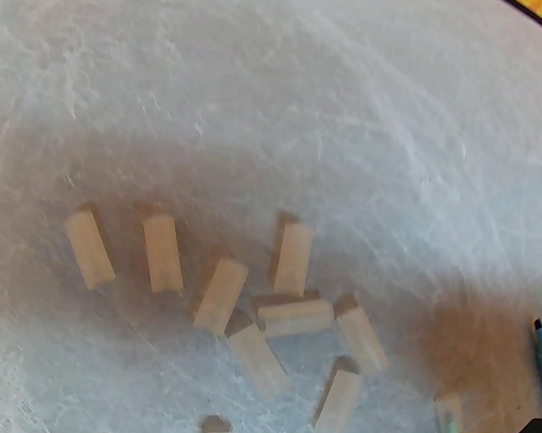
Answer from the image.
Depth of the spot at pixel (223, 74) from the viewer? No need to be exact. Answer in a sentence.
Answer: The distance between the camera and the spot at pixel (223, 74) comes out to 0.24 metres.
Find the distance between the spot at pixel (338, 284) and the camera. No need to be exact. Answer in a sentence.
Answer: The estimated depth of the spot at pixel (338, 284) from the camera is 0.22 metres.
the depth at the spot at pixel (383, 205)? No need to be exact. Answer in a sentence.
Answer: By my estimate, the spot at pixel (383, 205) is 0.25 metres from the camera.
